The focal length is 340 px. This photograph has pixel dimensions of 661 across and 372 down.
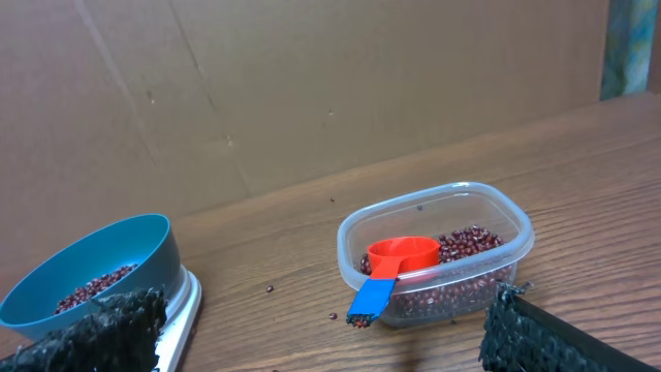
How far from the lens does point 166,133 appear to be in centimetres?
59.8

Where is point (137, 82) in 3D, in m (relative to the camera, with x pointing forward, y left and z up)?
(0.560, 0.320, 0.172)

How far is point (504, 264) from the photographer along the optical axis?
24.5cm

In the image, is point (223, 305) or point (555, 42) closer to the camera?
point (223, 305)

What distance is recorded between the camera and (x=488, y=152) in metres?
0.54

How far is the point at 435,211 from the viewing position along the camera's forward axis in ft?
1.14

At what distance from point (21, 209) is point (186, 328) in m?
0.55

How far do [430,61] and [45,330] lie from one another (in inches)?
23.55

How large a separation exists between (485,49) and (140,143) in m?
0.62

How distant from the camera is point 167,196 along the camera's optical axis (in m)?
0.65

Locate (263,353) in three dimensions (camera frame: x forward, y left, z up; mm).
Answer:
(315, 60, -160)

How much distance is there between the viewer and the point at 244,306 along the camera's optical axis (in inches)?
14.99

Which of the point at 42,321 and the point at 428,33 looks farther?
the point at 428,33

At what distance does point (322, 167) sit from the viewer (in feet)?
2.08

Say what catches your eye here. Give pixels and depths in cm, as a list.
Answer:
- greenish strip (631,47): 55.9 cm

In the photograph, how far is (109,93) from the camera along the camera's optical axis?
22.27 inches

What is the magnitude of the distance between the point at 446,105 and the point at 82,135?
0.65 m

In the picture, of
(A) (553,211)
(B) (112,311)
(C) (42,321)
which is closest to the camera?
(B) (112,311)
